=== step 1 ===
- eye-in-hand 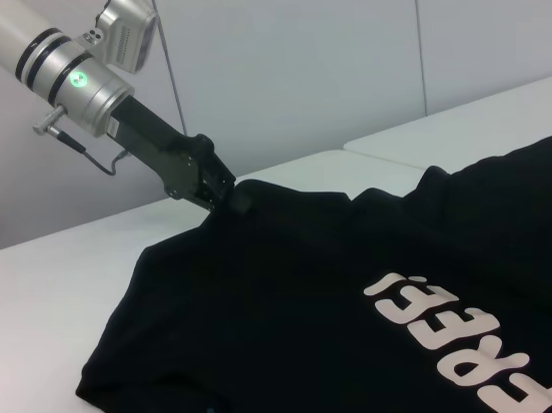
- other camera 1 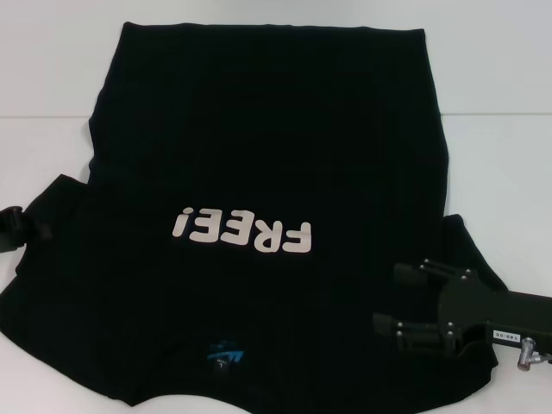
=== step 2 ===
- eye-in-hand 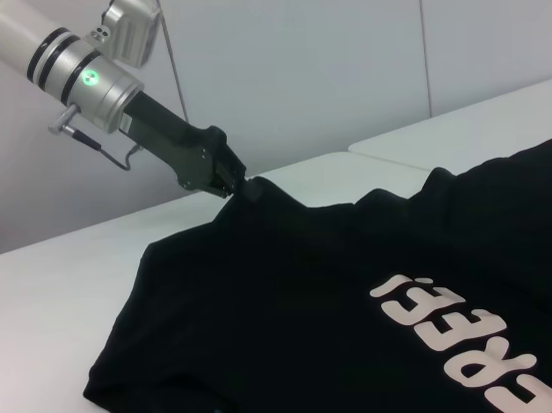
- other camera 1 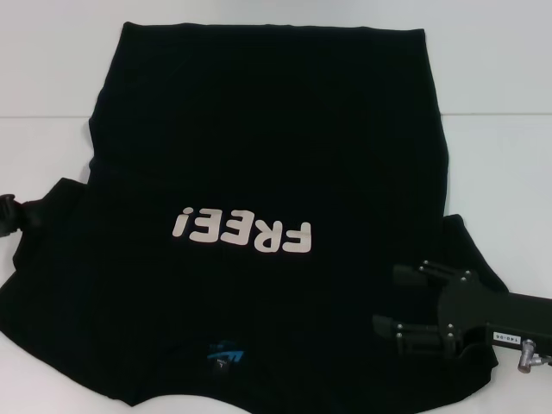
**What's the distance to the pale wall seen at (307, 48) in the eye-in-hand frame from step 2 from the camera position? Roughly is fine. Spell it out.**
Thirty-six inches.

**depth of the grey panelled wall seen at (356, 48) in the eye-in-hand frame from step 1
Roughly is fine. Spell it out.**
Thirty-seven inches.

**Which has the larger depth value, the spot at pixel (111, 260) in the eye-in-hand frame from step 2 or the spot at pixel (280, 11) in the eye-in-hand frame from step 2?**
The spot at pixel (280, 11) in the eye-in-hand frame from step 2.

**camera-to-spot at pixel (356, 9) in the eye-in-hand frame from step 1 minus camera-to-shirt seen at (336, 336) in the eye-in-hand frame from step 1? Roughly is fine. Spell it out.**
Twenty inches.

